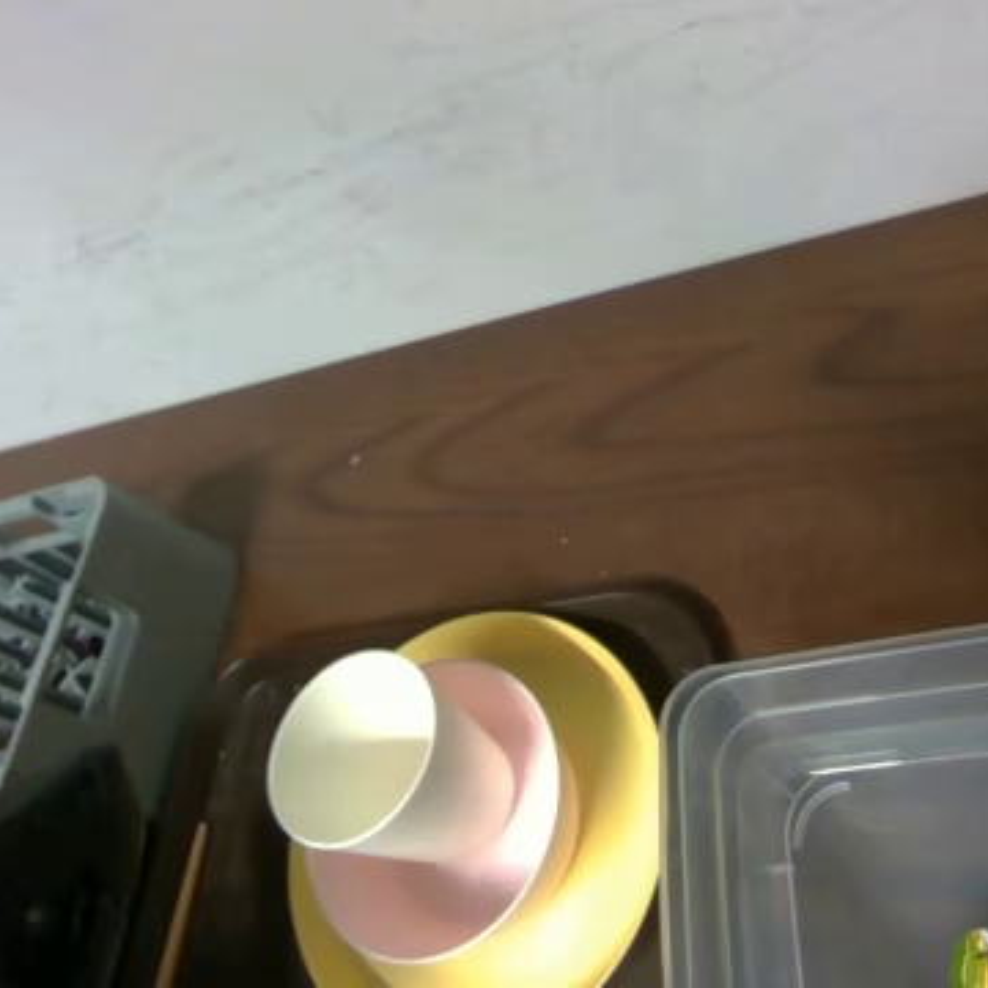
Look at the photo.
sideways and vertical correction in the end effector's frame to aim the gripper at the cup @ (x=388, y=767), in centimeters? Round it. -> Go 7 centimeters left and 16 centimeters down.
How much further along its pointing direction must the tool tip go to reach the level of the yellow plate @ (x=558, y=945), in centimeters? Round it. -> Looks like 17 centimeters.
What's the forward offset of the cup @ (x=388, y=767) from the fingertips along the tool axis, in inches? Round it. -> Close to 7 inches.
